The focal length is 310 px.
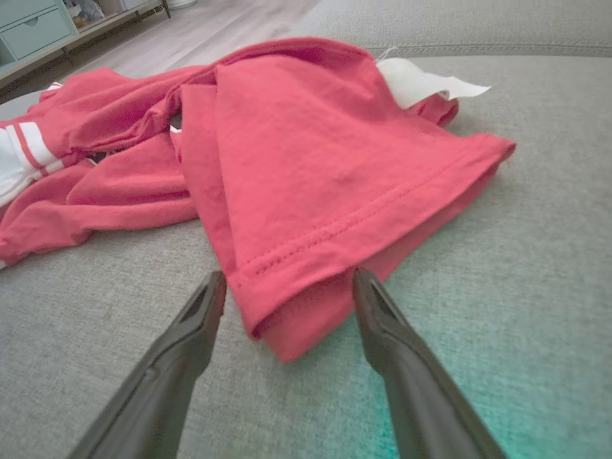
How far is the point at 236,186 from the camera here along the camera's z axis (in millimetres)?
118

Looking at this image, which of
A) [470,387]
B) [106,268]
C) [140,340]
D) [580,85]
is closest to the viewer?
[470,387]

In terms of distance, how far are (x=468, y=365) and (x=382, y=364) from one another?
3.8 centimetres

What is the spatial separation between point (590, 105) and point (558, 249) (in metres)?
0.130

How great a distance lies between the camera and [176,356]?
0.231 feet

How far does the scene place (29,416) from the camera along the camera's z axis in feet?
0.341

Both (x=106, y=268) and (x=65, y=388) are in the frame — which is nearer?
(x=65, y=388)

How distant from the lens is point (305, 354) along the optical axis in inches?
4.19

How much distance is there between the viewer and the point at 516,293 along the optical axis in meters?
0.111

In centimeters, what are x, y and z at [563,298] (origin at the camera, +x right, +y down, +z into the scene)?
(8.7, 2.3, 10.8)

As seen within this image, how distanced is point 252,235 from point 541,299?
0.101 metres

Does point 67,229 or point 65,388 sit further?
point 67,229

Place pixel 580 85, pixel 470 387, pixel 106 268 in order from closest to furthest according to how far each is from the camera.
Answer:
pixel 470 387
pixel 106 268
pixel 580 85

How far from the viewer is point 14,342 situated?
0.125 m

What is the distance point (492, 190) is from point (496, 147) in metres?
0.019

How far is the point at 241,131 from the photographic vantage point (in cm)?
13.0

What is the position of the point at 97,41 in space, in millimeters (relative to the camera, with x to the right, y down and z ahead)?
(-1589, -1440, 2358)

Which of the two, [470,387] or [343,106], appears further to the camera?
[343,106]

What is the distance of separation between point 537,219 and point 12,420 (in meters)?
0.221

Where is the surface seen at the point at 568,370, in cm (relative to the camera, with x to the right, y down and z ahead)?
(7.9, 4.2, 9.4)

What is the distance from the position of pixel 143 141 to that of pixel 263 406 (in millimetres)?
156

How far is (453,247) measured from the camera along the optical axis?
0.127 metres

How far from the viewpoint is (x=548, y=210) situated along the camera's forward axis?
0.135 m
